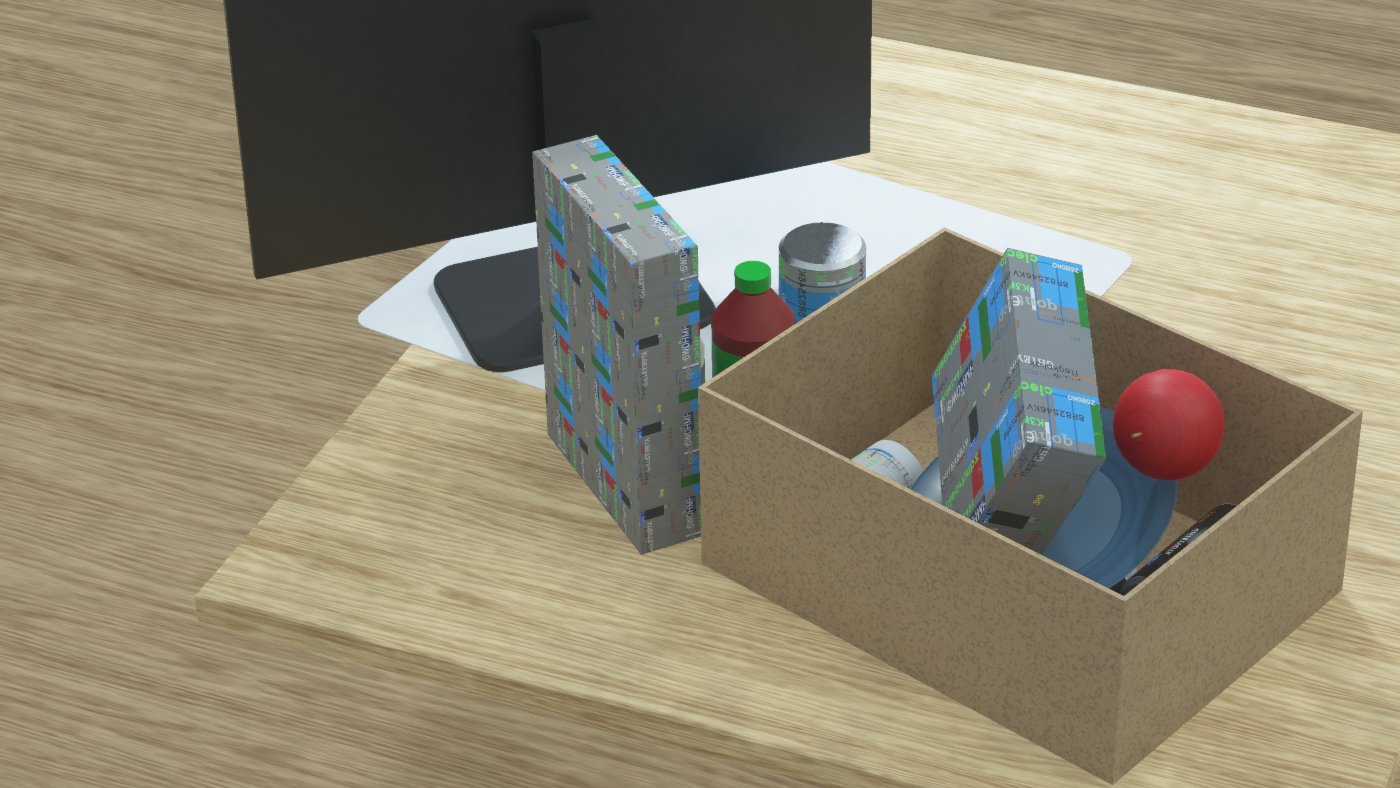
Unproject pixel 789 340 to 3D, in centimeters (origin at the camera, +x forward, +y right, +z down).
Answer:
(263.9, 7.0, -4.2)

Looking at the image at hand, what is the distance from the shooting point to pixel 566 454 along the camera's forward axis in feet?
9.151

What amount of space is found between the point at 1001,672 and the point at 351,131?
73.8 cm

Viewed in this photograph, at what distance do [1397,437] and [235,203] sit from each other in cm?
240.8

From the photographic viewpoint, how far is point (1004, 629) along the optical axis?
245.6 cm

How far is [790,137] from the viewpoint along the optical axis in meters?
2.964

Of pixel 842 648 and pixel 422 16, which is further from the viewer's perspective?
pixel 422 16

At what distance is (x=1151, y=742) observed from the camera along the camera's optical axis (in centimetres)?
247.4

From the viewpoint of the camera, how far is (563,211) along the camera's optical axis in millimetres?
2634

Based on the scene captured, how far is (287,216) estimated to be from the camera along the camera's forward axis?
2829 mm

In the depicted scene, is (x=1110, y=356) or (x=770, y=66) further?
(x=770, y=66)

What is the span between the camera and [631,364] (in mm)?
2585

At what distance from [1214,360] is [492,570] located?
0.588 metres

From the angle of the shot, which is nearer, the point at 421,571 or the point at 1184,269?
the point at 421,571

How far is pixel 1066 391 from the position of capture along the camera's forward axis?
248.6 centimetres

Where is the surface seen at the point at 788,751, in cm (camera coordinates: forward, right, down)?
(249.3, 6.5, 26.3)

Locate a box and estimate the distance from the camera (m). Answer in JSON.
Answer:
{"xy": [1020, 402], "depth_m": 2.470}

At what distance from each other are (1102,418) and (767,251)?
497 mm
